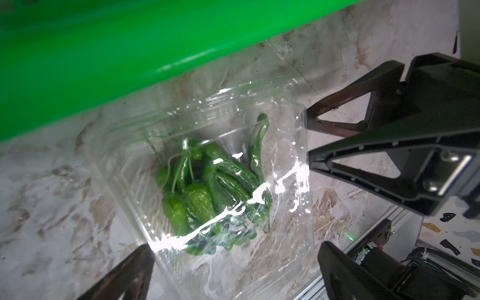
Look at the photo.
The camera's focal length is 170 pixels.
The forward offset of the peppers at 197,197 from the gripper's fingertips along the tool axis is 0.051 metres.
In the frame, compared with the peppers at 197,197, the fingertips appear lower.
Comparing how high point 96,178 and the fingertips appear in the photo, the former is higher.
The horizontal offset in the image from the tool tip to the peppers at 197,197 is 0.034 metres to the left.
